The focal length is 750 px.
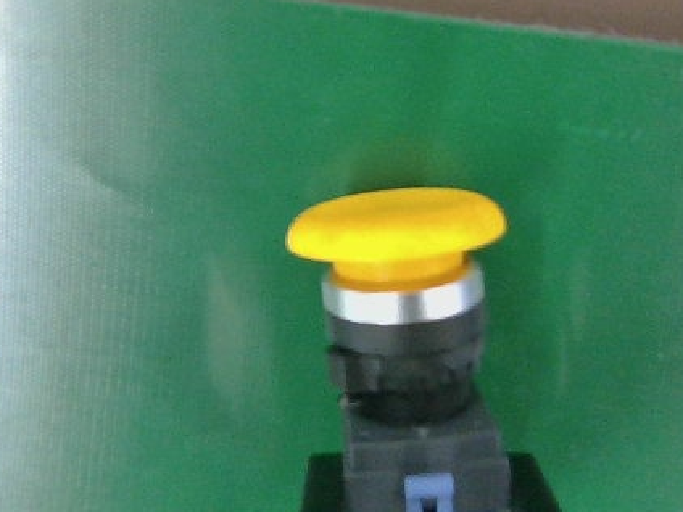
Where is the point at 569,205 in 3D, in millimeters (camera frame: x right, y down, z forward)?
(47, -10, 152)

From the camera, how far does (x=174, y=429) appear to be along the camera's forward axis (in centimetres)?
16.3

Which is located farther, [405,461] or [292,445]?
[292,445]

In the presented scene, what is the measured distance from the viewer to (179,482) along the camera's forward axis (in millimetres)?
165

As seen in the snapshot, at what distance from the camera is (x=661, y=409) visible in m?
0.160

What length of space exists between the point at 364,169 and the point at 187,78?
1.56 inches

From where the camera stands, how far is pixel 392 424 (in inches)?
5.58

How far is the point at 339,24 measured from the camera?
0.146 m

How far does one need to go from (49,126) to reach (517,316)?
0.339ft

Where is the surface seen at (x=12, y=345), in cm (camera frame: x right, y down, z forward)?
(-6.9, 1.9, 16.1)

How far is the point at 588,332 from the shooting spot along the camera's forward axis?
0.157 m

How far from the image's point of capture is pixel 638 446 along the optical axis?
162 millimetres

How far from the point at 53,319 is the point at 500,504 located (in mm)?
97

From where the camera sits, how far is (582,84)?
0.147 metres

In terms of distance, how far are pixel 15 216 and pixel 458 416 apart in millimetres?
98

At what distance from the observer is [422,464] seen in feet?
0.452

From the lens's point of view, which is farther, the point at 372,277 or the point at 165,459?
the point at 165,459

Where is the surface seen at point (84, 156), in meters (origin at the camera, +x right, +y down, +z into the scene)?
(-0.052, -0.020, 0.153)

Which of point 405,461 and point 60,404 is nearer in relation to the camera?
point 405,461

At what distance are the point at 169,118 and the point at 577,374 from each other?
0.100 metres
